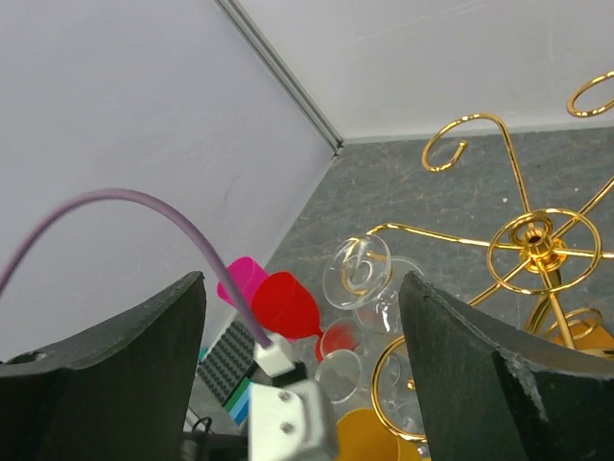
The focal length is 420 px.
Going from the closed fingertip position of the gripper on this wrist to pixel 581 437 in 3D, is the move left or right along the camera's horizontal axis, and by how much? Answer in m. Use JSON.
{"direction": "right", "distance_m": 0.038}

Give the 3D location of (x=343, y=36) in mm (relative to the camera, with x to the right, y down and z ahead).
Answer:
(72, -377, 807)

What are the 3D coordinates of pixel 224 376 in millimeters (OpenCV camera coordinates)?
(-156, 274, 779)

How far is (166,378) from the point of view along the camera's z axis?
104 millimetres

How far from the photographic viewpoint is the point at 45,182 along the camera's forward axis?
717 mm

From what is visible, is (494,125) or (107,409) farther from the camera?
(494,125)

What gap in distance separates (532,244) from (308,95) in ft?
2.890

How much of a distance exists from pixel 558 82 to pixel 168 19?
2.342ft

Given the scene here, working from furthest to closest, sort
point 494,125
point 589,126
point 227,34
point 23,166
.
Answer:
point 227,34 → point 494,125 → point 23,166 → point 589,126

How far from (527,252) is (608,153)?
0.506 meters

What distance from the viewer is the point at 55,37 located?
0.699 m

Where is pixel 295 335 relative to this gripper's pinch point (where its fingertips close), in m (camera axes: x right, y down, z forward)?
(-0.014, 0.138, 0.461)

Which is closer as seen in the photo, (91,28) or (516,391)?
(516,391)

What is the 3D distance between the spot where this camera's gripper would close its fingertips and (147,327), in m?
0.066

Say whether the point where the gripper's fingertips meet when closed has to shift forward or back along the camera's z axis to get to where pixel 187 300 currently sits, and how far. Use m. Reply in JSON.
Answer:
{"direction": "back", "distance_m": 0.027}

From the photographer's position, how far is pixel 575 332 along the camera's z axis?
18.38 inches

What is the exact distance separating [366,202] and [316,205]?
0.147 m

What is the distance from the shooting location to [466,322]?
9.5 centimetres

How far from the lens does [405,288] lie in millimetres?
138

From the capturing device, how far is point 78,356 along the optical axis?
0.242 ft

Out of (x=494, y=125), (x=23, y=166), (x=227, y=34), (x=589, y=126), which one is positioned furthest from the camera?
(x=227, y=34)

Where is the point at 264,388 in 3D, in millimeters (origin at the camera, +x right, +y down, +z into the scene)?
(-26, 95, 250)

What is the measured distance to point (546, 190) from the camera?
2.038 feet

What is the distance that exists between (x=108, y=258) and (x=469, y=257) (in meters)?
0.654

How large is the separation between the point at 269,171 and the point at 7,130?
524 mm

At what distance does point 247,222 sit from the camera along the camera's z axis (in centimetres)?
99.1

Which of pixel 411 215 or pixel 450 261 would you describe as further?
pixel 411 215
